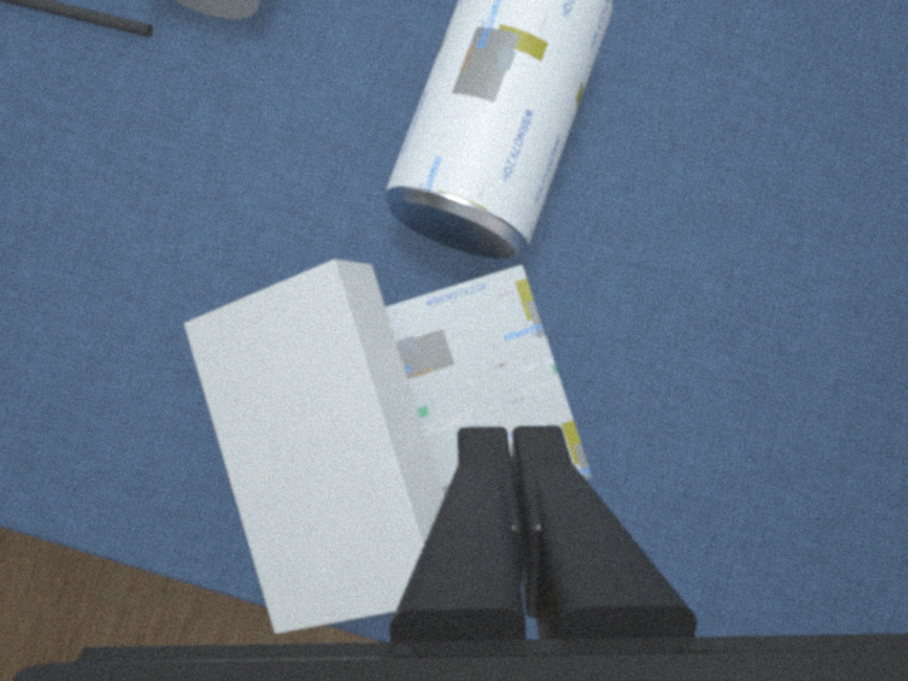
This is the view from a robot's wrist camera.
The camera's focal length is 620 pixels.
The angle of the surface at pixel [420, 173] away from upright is 56 deg.
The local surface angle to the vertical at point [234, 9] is 0 deg.
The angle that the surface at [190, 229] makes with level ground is 0 deg.
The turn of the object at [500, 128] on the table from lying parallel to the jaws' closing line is 69 deg.
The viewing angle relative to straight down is 5 deg.
